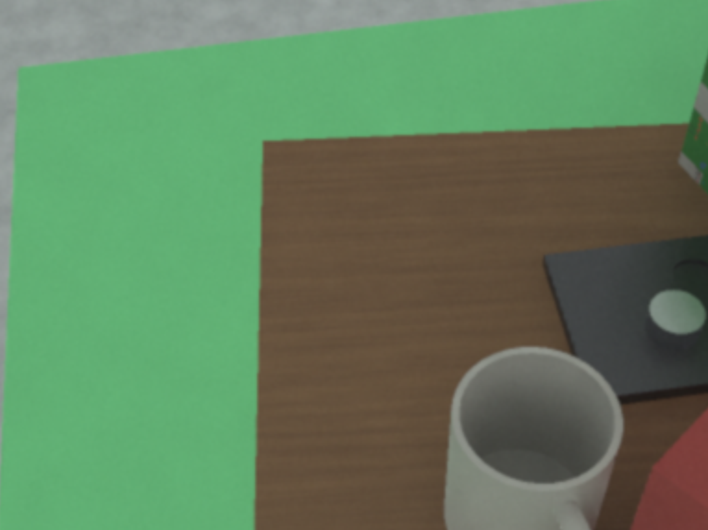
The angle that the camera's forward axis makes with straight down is 41 deg.
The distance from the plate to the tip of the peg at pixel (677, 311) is 1.4 cm.
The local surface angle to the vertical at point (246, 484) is 88 deg.
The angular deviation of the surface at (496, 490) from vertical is 1 deg.
